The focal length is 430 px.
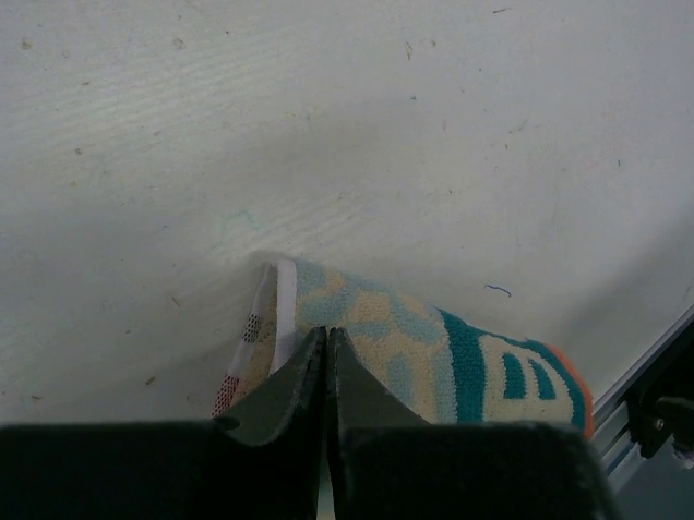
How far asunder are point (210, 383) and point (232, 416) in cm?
9.3

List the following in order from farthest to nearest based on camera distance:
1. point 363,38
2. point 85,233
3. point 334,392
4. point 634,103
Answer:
point 634,103 → point 363,38 → point 85,233 → point 334,392

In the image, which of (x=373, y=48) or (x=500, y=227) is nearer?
(x=373, y=48)

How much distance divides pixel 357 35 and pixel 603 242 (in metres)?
0.22

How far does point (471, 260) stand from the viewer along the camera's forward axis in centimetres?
22.3

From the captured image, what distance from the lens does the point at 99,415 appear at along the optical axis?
14.3cm

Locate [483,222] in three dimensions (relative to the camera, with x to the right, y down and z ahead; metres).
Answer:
(0.072, -0.019, 0.223)

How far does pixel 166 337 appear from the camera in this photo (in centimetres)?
15.1

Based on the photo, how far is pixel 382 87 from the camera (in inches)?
7.15

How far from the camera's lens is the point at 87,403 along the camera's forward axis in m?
0.14

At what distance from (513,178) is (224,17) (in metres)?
0.16

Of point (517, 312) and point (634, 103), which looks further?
point (634, 103)

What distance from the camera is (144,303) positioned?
0.15 metres

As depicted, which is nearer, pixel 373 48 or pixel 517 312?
pixel 373 48

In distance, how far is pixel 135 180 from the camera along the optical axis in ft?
0.46

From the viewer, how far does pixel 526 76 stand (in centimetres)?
22.5

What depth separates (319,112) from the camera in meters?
0.17

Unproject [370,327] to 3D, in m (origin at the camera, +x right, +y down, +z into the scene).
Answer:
(0.008, 0.024, 0.152)

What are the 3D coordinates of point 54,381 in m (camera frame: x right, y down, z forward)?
(-0.094, 0.039, 0.135)

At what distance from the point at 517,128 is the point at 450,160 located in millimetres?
52

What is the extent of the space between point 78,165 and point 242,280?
2.56 inches

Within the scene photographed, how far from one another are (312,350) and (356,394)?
3.2cm

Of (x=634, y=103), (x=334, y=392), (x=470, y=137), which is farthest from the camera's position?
(x=634, y=103)
